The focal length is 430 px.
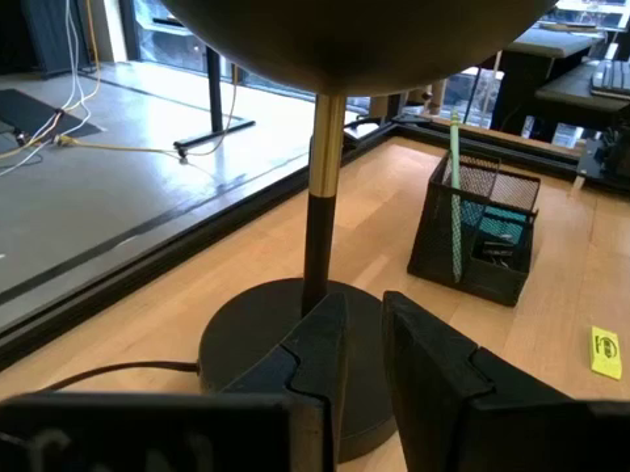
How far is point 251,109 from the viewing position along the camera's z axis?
3609 millimetres

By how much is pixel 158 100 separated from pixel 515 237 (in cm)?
384.2

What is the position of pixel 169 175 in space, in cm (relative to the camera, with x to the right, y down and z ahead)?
(-86.3, -36.2, 253.0)

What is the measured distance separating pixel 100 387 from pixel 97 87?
14.297ft

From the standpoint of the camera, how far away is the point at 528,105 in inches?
36.61

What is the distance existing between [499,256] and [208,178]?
89.54 inches

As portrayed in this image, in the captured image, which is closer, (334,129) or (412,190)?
(334,129)

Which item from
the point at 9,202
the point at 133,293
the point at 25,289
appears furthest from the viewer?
the point at 9,202

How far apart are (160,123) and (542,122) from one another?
2894 millimetres

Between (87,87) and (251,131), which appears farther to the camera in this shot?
(87,87)

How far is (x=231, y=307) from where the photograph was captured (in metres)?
0.325

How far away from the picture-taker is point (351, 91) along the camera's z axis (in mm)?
164

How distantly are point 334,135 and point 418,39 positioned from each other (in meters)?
0.056

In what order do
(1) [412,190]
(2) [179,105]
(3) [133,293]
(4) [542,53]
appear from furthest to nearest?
1. (2) [179,105]
2. (4) [542,53]
3. (1) [412,190]
4. (3) [133,293]

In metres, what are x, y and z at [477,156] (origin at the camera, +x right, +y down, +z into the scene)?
(0.219, -0.107, 0.574)

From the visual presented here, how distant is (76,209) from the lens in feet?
6.901

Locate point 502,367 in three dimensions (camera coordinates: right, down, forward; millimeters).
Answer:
(29, 21, 66)

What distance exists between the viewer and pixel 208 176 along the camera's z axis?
2565mm

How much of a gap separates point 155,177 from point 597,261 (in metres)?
2.396

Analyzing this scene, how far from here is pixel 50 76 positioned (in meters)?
4.028

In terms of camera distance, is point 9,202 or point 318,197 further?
point 9,202

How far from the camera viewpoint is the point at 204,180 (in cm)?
250.8

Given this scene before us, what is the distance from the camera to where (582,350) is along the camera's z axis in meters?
0.345
